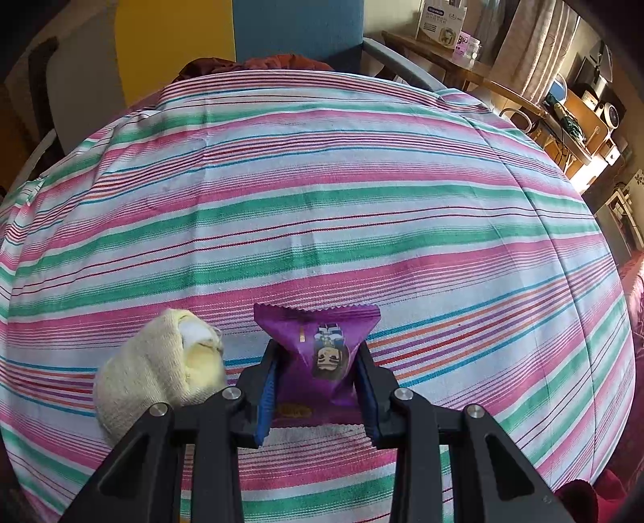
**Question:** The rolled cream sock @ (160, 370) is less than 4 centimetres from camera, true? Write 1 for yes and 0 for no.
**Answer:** 0

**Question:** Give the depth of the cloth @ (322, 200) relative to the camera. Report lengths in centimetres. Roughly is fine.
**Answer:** 16 centimetres

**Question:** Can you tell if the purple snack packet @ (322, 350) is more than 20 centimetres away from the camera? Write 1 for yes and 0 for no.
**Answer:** 0

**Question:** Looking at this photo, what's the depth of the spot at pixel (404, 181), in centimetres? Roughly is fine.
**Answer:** 18 centimetres

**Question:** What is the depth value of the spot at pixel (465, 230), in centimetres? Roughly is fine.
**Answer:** 16 centimetres

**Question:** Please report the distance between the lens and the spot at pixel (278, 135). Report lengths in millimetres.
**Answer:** 191 millimetres

